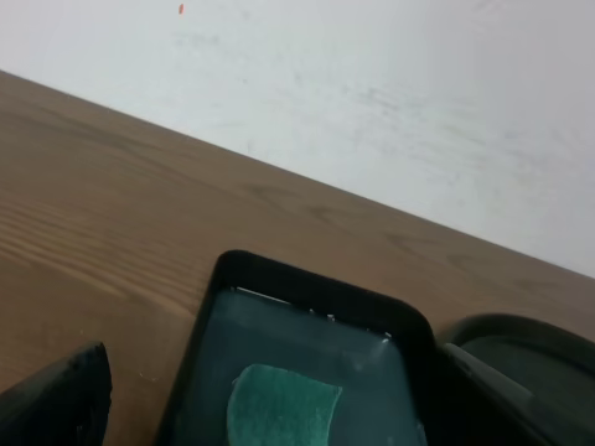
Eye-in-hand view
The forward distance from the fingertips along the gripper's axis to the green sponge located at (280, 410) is 10 cm.
